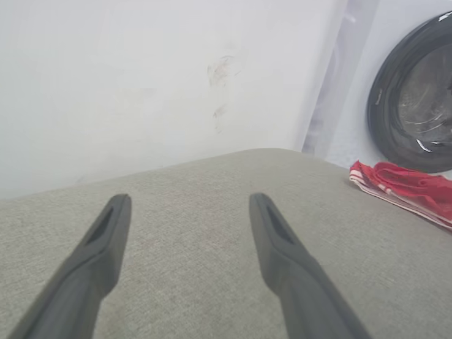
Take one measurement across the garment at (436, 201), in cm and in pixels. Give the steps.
Actual size ≈ 5.6 cm
Edges: (428, 220), (447, 179)
Size in the image = √((447 - 428)² + (220 - 179)²) = 45 px
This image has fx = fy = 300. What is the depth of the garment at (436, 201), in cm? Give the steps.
Depth = focal length × actual size / size in the image = 300 × 5.6 / 45 = 37.3 cm
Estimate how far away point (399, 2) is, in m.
0.73
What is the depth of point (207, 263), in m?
0.23
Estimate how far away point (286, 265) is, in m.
0.07
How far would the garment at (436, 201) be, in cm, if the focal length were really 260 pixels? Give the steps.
Depth = focal length × actual size / size in the image = 260 × 5.6 / 45 = 32.4 cm
